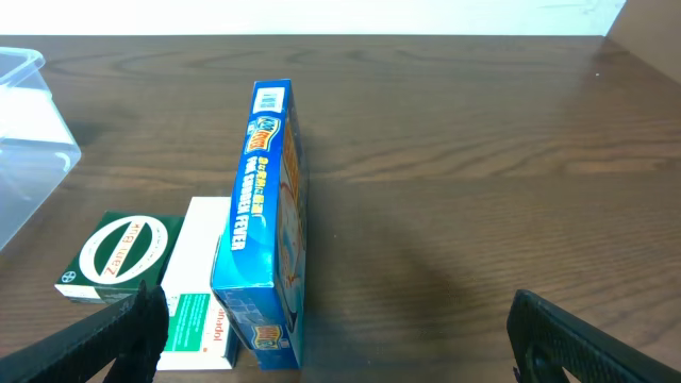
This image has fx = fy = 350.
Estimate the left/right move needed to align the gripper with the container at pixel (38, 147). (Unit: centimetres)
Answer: left: 25.8 centimetres
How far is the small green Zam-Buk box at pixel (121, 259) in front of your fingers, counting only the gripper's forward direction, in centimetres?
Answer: about 11.7 centimetres
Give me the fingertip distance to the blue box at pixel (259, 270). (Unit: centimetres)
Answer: about 5.7 centimetres
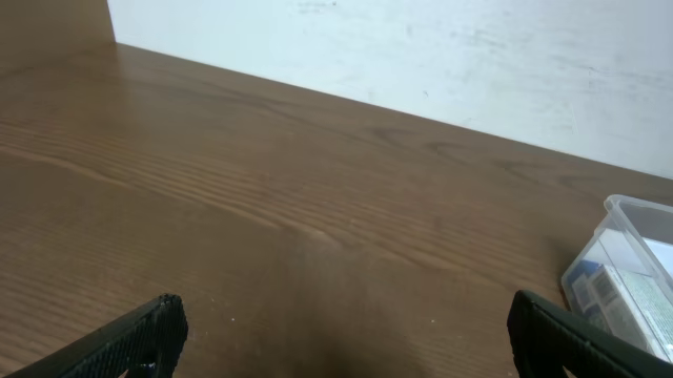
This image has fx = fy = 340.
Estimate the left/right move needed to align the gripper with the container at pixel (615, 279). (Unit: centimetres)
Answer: right: 22.3 centimetres
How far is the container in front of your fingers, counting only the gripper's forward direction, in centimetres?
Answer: about 14.2 centimetres
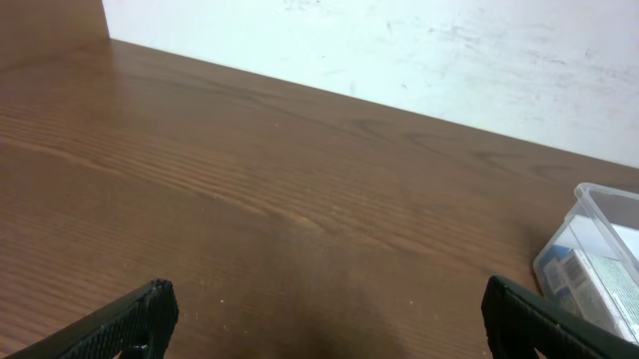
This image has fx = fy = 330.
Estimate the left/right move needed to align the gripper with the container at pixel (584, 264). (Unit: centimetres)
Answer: right: 22.3 centimetres
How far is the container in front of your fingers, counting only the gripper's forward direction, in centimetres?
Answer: about 14.2 centimetres
